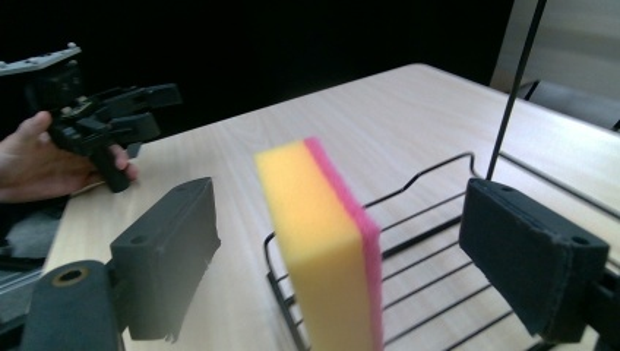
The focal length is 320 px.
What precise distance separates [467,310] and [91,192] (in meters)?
0.427

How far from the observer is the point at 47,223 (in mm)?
1389

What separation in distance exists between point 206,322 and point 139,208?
182 millimetres

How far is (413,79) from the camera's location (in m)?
0.534

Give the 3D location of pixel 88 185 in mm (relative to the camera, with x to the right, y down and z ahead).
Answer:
(-276, 13, 394)

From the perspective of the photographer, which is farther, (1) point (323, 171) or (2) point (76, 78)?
(2) point (76, 78)

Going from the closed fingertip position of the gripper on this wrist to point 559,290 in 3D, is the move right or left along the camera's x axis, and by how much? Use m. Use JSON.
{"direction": "right", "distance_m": 0.041}

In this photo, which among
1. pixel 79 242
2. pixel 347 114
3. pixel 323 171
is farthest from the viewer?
pixel 347 114

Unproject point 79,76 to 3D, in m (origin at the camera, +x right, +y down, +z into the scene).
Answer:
(-0.243, -0.104, 0.333)

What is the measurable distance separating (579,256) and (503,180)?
0.284 metres

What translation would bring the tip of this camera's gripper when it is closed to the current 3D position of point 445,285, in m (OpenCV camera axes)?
(0.090, 0.075, 0.119)

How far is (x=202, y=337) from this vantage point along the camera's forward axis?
0.226 meters

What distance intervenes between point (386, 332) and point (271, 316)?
0.082 meters

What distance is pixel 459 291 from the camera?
0.226 m

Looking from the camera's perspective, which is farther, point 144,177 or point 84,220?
point 144,177

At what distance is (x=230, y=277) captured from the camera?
0.866ft

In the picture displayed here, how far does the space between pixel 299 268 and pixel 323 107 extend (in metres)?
0.425

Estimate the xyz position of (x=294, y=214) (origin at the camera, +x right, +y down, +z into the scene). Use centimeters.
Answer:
(-0.5, 1.3, 10.7)

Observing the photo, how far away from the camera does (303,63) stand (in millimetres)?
872

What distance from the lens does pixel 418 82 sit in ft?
1.718

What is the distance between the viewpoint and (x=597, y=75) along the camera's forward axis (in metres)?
1.121

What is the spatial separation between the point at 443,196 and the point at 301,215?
23.8cm

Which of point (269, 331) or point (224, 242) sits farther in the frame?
point (224, 242)

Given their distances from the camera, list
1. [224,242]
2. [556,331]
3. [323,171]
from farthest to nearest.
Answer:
[224,242]
[323,171]
[556,331]

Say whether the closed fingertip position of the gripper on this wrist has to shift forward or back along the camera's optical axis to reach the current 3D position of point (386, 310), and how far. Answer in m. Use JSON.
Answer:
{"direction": "forward", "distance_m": 0.111}

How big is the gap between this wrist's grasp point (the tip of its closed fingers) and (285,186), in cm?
1.9

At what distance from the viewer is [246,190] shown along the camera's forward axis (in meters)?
0.355
